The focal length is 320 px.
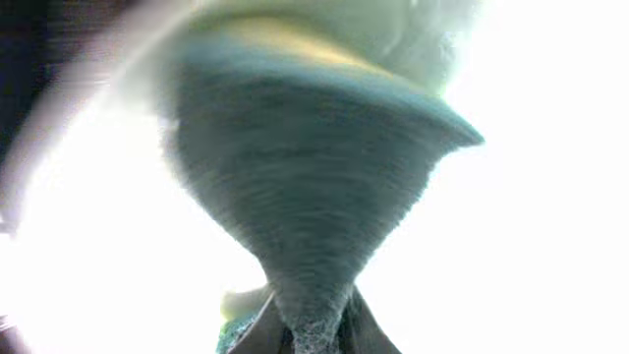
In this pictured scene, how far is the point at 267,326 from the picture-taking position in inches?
2.47

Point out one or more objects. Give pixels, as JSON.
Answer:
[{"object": "coarse teal sponge", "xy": [314, 198]}]

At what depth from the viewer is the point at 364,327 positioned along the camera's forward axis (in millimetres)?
63

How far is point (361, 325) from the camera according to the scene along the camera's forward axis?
6.4cm
